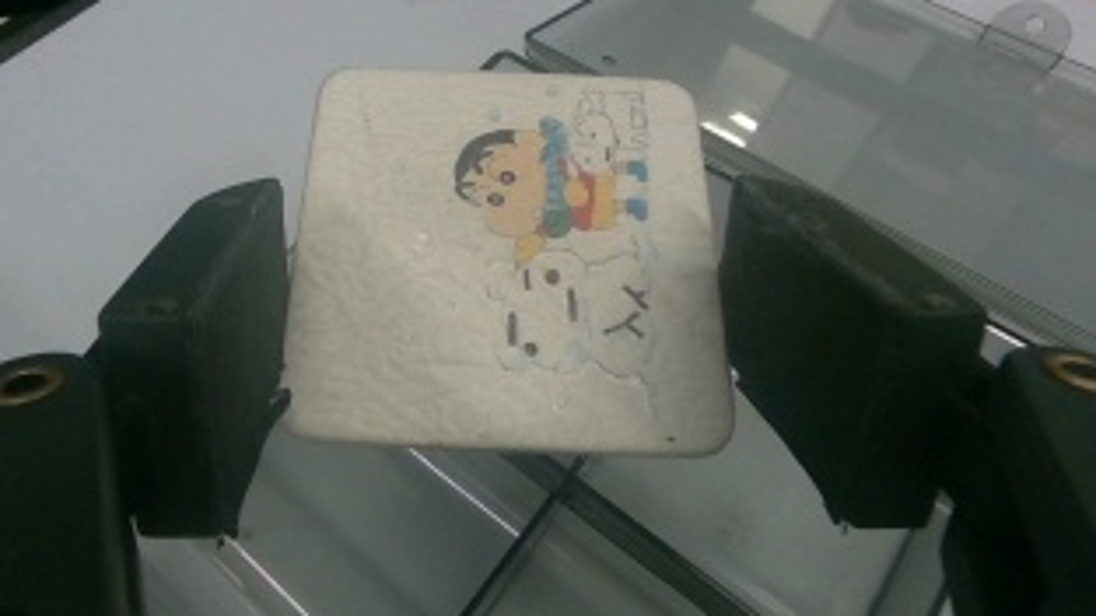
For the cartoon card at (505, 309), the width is 52 millimetres.
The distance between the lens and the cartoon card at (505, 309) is 91 millimetres.
